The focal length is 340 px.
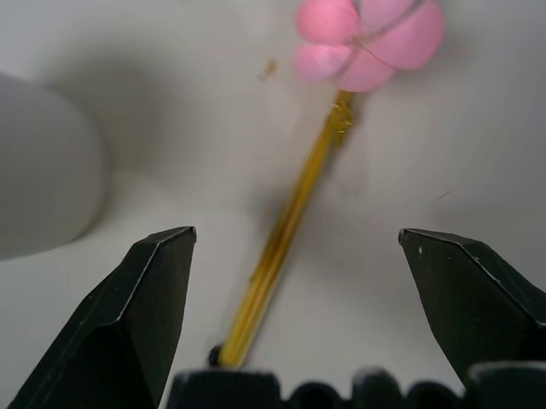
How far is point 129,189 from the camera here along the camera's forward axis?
0.141 metres

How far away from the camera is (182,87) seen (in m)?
0.138

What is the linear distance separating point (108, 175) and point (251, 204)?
0.210 feet

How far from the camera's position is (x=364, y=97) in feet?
0.407

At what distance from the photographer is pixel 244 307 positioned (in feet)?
0.434

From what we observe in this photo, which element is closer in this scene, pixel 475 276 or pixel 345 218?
pixel 475 276

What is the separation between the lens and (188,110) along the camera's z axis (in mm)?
137

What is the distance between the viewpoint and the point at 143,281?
6.5 centimetres

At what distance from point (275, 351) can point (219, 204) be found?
62 millimetres

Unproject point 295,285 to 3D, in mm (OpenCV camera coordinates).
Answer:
(10, 31, 130)

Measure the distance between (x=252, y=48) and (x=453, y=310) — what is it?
11.4 cm

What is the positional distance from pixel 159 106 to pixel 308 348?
0.376 feet

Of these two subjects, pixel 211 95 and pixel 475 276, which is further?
pixel 211 95

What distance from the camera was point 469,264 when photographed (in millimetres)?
71

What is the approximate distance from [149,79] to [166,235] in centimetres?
8.5

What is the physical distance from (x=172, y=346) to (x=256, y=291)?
55 mm

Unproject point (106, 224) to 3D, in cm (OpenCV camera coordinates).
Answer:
(-6.9, 0.8, 14.2)

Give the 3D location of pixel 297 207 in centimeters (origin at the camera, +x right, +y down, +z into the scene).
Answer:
(1.1, 0.1, 12.9)

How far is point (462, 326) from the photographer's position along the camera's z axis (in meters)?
0.074

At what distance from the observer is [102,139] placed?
0.143 m
